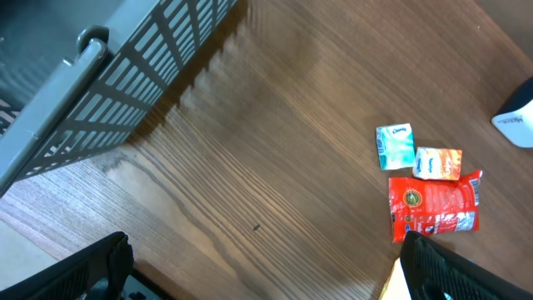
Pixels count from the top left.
Query: Determine the axial distance between the fingertips and the teal pack. [centimetres] Answer in a sentence.
Result: For the fingertips to be even with the teal pack, the arm must advance 33 cm.
Query: Looking at the image, how far left or right of the fingertips is the teal pack (centimetres)? Answer in a sentence.
Result: The side-to-side move that centers the gripper on the teal pack is 21 cm right.
